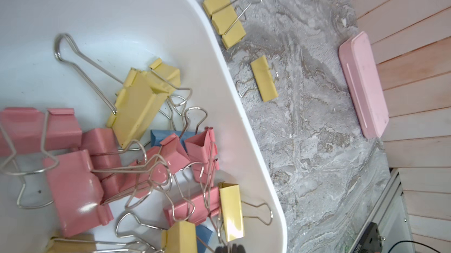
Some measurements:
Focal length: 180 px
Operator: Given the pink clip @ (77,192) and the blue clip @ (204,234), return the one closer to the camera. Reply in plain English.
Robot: The pink clip is nearer the lens.
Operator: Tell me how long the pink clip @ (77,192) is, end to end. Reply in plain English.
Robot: Maybe 4.6 centimeters.
